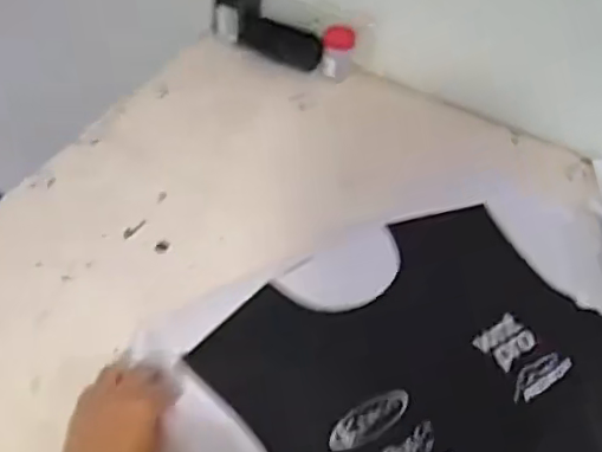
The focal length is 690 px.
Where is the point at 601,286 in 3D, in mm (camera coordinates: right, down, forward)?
(328, 66, 754)

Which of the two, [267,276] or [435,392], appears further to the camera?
[267,276]

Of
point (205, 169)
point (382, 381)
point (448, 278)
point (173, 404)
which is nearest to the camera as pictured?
point (173, 404)

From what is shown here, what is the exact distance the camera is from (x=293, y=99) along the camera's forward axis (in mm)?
954

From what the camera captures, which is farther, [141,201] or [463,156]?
[463,156]

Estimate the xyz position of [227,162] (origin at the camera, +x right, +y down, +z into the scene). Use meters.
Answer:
(-0.090, -0.078, 0.854)

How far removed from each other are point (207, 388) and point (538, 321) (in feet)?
1.15

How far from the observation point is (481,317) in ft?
2.38

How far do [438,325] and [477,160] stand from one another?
271 millimetres

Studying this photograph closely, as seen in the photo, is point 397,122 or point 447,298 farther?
point 397,122

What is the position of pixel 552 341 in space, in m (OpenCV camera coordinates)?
(0.259, 0.119, 0.712)

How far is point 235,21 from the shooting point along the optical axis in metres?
1.01

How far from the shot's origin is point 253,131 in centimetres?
89.9

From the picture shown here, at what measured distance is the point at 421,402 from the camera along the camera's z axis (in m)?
0.66

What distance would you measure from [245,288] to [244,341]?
0.06 meters

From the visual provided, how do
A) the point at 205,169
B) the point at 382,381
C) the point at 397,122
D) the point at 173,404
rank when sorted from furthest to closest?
the point at 397,122
the point at 205,169
the point at 382,381
the point at 173,404

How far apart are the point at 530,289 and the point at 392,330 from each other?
16.9 centimetres

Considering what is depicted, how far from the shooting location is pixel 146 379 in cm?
61.2

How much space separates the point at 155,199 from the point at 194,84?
22.3cm

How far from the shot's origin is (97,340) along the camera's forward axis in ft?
2.22

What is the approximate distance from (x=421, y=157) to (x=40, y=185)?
1.525 feet

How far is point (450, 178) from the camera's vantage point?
2.849 ft

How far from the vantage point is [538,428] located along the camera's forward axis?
636 millimetres
